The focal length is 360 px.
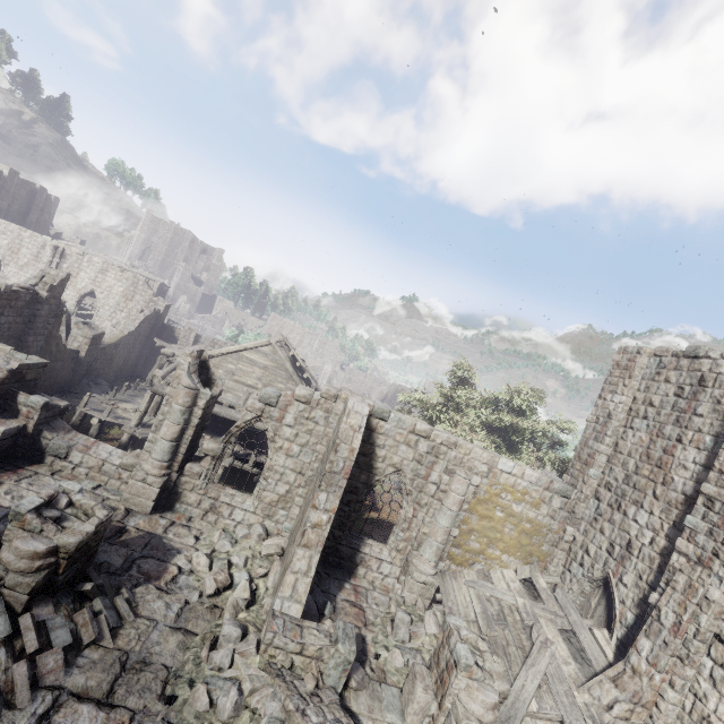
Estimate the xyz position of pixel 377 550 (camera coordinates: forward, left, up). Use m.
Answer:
(13.39, -0.56, -6.97)

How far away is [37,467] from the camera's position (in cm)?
1177

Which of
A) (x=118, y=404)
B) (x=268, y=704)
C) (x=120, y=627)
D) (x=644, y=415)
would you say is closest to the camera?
(x=268, y=704)

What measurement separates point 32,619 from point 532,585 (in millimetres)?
14211

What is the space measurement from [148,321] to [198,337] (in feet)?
15.8

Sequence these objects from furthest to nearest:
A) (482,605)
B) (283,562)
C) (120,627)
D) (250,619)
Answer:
(482,605) > (283,562) > (250,619) > (120,627)

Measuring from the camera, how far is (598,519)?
12984 mm

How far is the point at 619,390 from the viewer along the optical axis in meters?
13.9

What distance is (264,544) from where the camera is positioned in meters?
11.7

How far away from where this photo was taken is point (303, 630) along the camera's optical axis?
27.9 ft

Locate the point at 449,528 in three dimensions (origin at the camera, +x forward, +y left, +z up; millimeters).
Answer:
(13000, -3148, -5992)

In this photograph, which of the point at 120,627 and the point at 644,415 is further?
the point at 644,415

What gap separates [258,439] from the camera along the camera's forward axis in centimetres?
2098

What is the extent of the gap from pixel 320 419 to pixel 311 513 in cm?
364

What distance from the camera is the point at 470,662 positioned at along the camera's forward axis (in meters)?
8.19

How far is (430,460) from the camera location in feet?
43.5

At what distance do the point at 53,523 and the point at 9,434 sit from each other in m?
6.02

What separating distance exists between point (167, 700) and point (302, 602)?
310 centimetres

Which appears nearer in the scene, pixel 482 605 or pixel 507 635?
pixel 507 635

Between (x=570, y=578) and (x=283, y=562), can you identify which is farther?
(x=570, y=578)

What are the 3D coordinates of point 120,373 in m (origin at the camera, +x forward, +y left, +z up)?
(31.88, 21.27, -1.05)

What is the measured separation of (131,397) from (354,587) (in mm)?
16682

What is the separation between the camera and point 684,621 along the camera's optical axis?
893 centimetres
